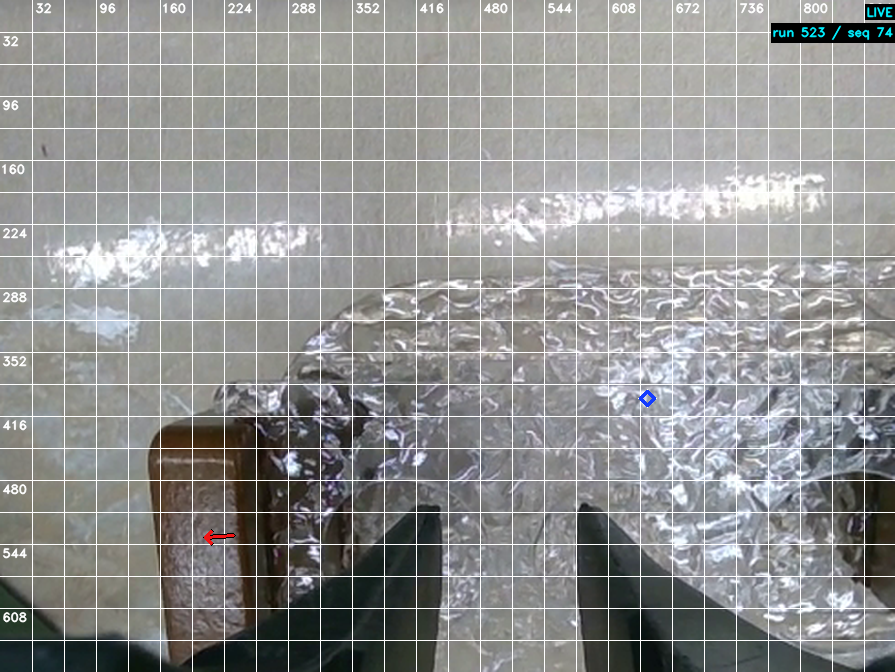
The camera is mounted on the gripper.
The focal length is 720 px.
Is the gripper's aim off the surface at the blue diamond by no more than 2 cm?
No
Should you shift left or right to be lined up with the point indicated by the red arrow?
Left
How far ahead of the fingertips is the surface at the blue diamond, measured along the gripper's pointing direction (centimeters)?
1.7 cm
